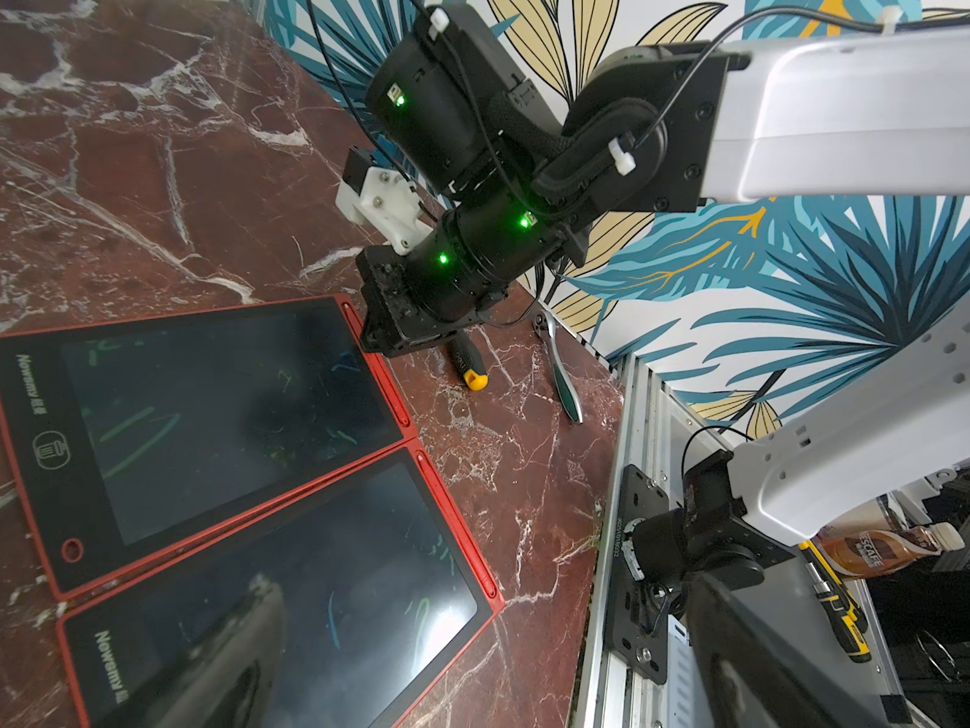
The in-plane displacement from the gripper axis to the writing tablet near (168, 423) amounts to 197 mm to the left and 58 mm down.
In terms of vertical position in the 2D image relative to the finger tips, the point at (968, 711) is further down.
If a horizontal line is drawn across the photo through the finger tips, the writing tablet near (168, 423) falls above it.
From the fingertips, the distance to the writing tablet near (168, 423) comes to 253 mm.
